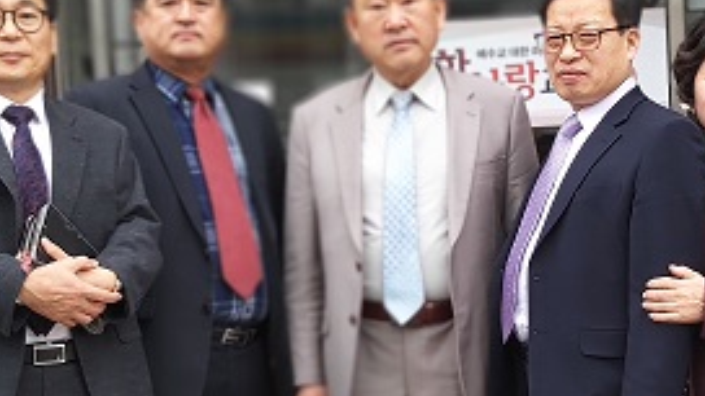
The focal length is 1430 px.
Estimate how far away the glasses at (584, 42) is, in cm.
272.9
